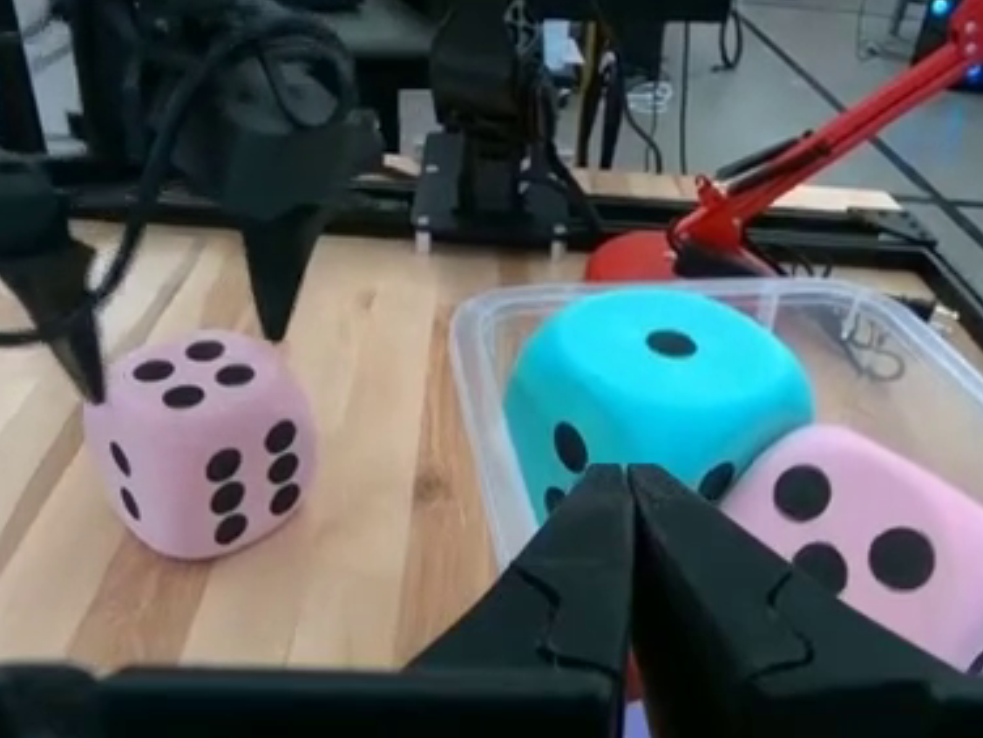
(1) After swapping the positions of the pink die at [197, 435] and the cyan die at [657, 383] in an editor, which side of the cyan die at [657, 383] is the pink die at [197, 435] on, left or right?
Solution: right
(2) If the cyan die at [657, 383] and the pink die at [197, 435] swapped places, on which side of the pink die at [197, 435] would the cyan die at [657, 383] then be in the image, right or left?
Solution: left
